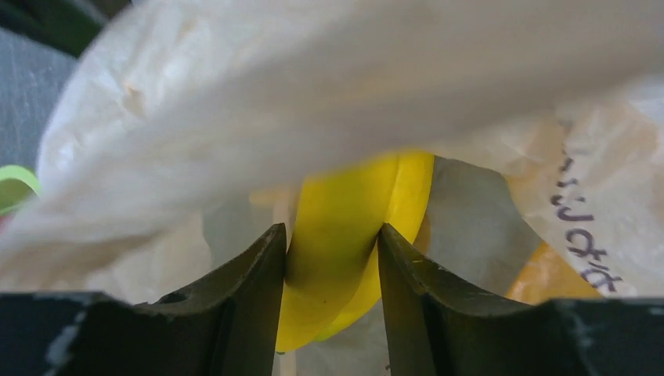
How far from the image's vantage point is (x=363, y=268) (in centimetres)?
14.0

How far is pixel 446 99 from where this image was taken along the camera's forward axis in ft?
0.491

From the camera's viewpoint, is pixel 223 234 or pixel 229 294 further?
pixel 223 234

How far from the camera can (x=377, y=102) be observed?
153 millimetres

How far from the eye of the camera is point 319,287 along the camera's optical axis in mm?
135

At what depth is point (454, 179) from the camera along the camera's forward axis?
0.563 feet

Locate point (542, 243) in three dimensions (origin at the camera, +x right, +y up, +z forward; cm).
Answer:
(9.5, -2.5, 15.6)

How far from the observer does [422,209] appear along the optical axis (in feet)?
0.532

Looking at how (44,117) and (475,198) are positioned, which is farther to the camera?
(44,117)

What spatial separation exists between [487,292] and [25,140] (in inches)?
18.67

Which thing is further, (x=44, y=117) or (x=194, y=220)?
(x=44, y=117)

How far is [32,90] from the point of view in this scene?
0.354 m

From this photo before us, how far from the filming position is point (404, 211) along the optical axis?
0.494 ft

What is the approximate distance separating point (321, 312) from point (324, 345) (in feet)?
0.277

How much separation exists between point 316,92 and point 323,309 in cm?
9.6

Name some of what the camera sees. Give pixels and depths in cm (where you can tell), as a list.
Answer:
- banana (352, 204): 13.0 cm
- plastic bag (313, 78)

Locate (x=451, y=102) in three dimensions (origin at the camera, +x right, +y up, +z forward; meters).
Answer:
(0.050, 0.039, 0.150)

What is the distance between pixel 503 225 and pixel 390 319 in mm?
81
